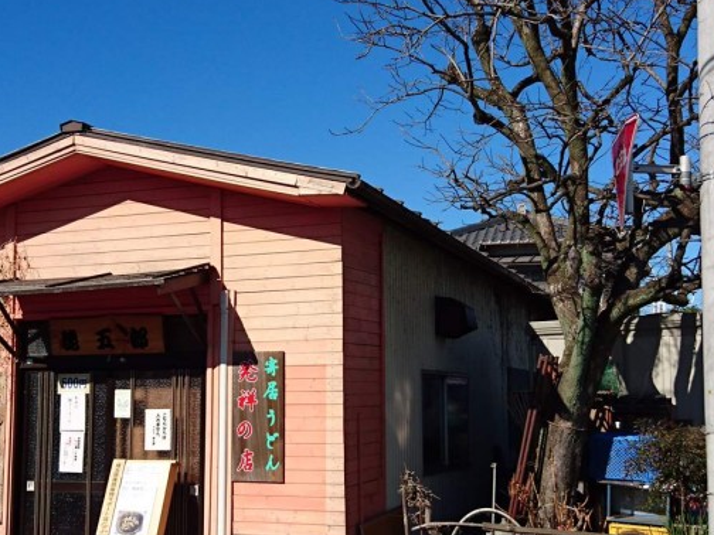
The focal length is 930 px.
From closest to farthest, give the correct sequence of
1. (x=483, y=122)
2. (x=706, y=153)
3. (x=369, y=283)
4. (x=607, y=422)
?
1. (x=706, y=153)
2. (x=369, y=283)
3. (x=483, y=122)
4. (x=607, y=422)

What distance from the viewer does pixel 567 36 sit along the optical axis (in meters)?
10.1

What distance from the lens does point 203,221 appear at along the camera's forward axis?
8983mm

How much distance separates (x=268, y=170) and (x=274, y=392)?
2.01 meters

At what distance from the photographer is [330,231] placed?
8.43 m

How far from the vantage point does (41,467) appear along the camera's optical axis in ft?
30.6

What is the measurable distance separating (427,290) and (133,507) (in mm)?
4097

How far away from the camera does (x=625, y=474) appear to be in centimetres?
1048

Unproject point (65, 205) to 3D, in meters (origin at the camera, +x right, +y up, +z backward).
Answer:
(-3.03, 0.64, -9.56)

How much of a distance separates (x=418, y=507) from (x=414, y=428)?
71.6 inches

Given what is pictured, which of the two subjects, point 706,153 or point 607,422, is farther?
point 607,422

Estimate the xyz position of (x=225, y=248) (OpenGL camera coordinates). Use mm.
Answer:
(-1260, 177, -8847)

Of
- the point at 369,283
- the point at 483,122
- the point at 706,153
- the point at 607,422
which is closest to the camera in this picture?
the point at 706,153

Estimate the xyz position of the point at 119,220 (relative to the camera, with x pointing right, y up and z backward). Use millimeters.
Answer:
(-2401, 474, -9297)

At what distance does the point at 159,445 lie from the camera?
29.3 feet

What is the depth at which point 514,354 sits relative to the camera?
51.3ft

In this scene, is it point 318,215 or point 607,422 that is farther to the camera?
point 607,422

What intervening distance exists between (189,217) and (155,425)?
207 centimetres

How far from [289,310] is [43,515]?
11.3 ft

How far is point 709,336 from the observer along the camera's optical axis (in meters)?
7.17

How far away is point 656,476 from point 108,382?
593 centimetres

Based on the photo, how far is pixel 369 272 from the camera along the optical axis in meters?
9.01
